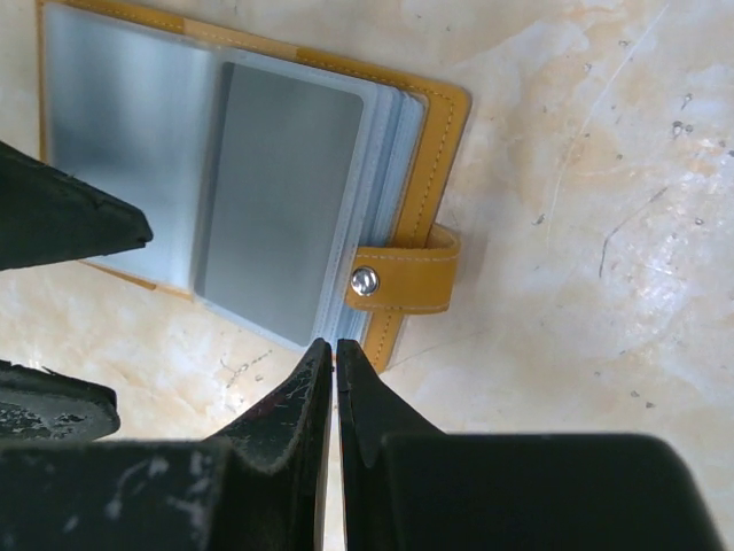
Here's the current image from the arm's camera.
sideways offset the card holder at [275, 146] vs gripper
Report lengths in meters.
left 0.021 meters
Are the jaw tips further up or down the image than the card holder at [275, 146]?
down
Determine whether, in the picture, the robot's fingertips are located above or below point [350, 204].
below
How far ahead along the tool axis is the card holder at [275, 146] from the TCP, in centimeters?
approx. 6.3 centimeters
